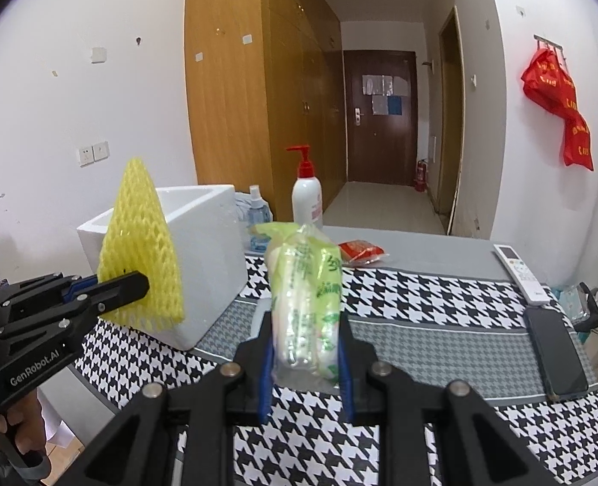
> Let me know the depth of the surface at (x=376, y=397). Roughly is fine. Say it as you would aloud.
three inches
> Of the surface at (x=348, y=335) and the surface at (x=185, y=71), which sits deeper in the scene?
the surface at (x=185, y=71)
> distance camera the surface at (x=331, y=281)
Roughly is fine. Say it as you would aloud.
five inches
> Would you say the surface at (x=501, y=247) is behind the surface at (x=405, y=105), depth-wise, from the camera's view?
no
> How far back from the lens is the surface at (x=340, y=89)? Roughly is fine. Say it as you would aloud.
one hundred twenty-two inches
